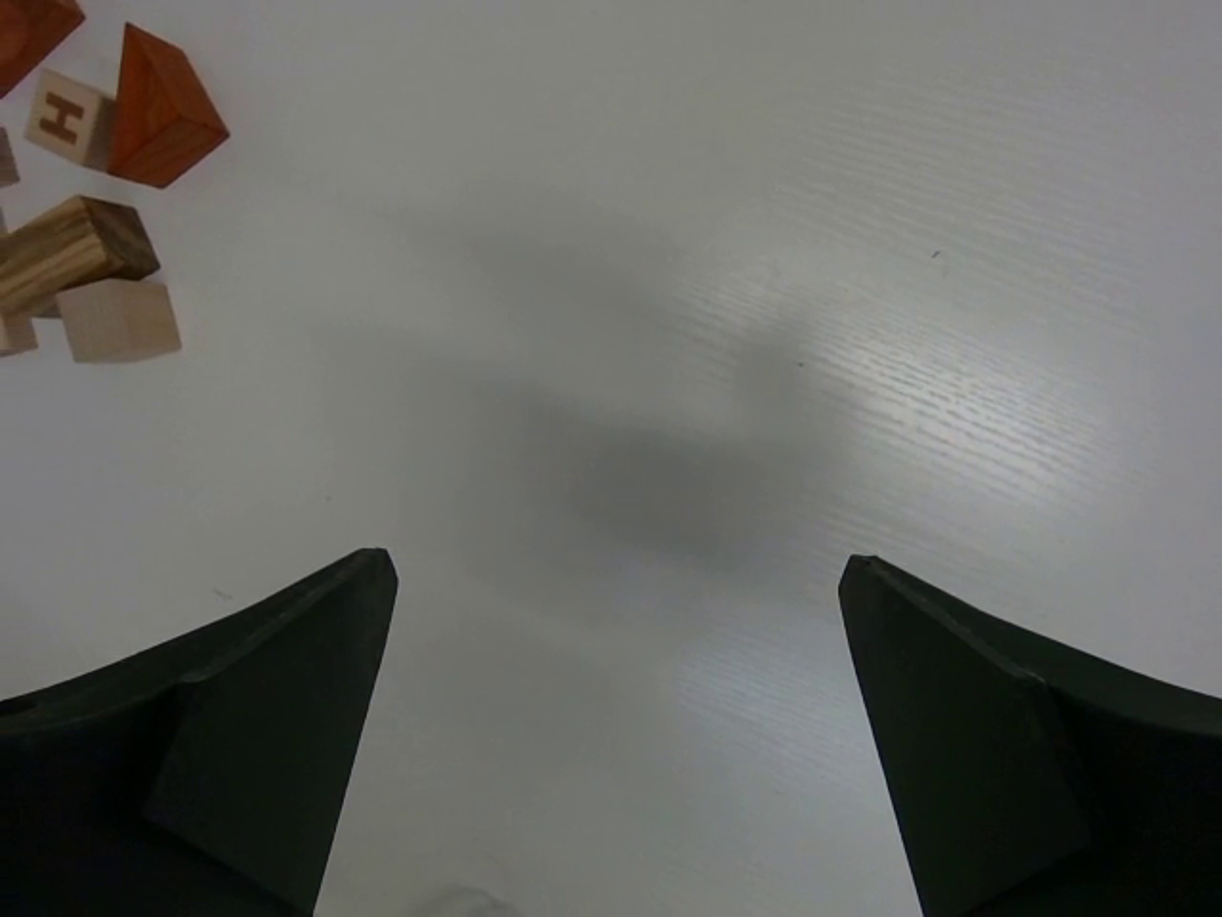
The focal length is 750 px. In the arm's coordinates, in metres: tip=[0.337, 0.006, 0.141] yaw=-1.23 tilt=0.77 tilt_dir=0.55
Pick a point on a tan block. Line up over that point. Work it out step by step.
Tan block: pixel (69, 125)
Spot straight below the gripper: (692, 480)
Error right in the picture ≈ -0.250 m
Error up in the picture ≈ 0.145 m
Picture right, in the arm's axes = (cos(yaw), sin(yaw)) = (cos(-1.23), sin(-1.23)) = (0.334, -0.942)
Picture up, in the arm's axes = (-sin(yaw), cos(yaw)) = (0.942, 0.334)
Move = error right × picture right + error up × picture up = -0.250 × (0.334, -0.942) + 0.145 × (0.942, 0.334) = (0.053, 0.284) m
New position = tip + move = (0.337, 0.006) + (0.053, 0.284) = (0.390, 0.290) m
Distance to move = √(0.053² + 0.284²) = 0.289 m
Lined up to begin with (within 0.02 m)? 0.289 ≥ 0.02, so no
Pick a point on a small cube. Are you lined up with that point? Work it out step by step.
Small cube: pixel (117, 319)
Spot straight below the gripper: (692, 480)
Error right in the picture ≈ -0.236 m
Error up in the picture ≈ 0.067 m
Picture right, in the arm's axes = (cos(yaw), sin(yaw)) = (cos(-1.23), sin(-1.23)) = (0.334, -0.942)
Picture up, in the arm's axes = (-sin(yaw), cos(yaw)) = (0.942, 0.334)
Move = error right × picture right + error up × picture up = -0.236 × (0.334, -0.942) + 0.067 × (0.942, 0.334) = (-0.016, 0.245) m
New position = tip + move = (0.337, 0.006) + (-0.016, 0.245) = (0.321, 0.251) m
Distance to move = √((-0.016)² + 0.245²) = 0.246 m
Lined up (within 0.02 m)? 0.246 ≥ 0.02, so no
